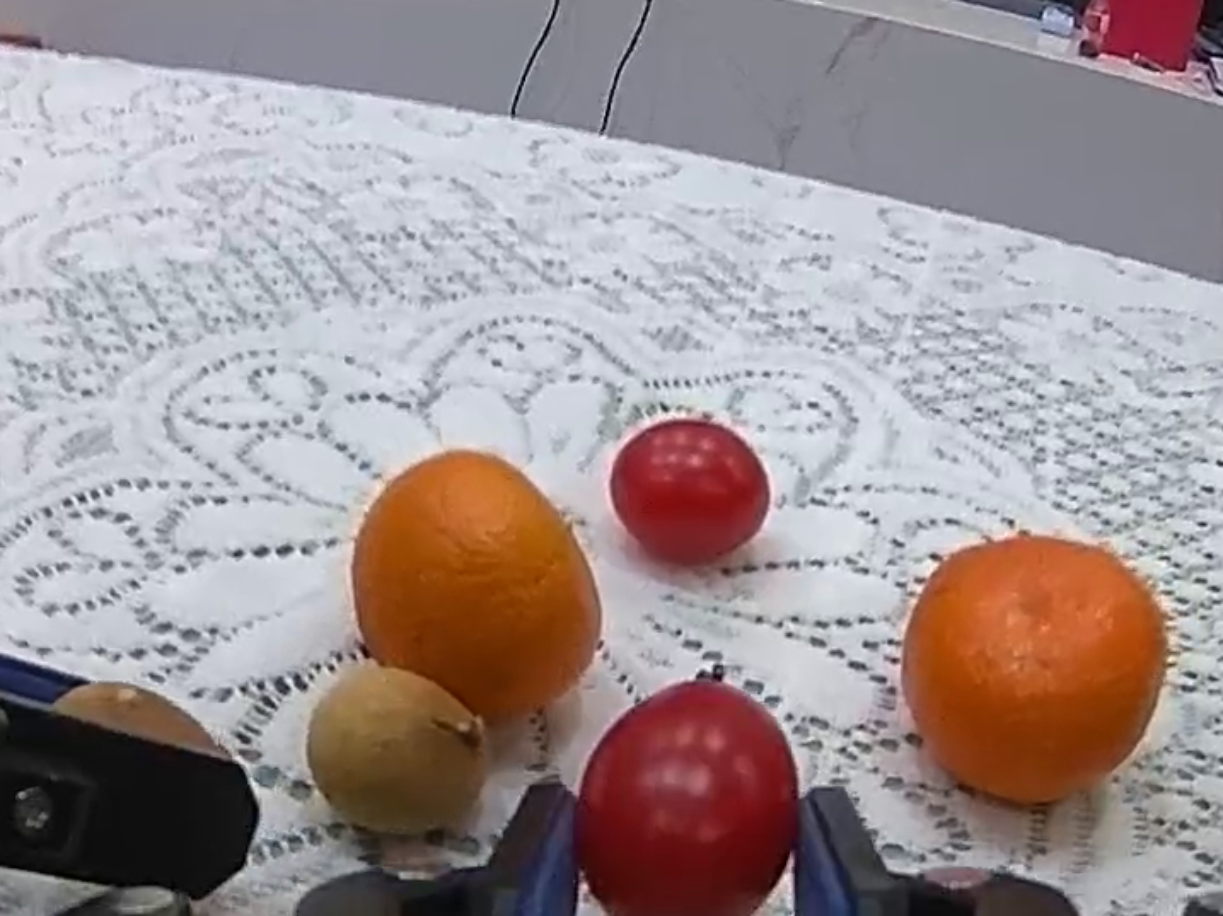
Approaching the orange at pixel [1036, 640] to sweep it over to the red fruit at pixel [686, 800]: come at it from the left or right, in camera terms?
A. right
B. left
A.
Suppose a tracker confused the two and placed the orange at pixel [1036, 640] at the red fruit at pixel [686, 800]'s location. In the image, is its error toward the right or left?
A. left
B. right
A.
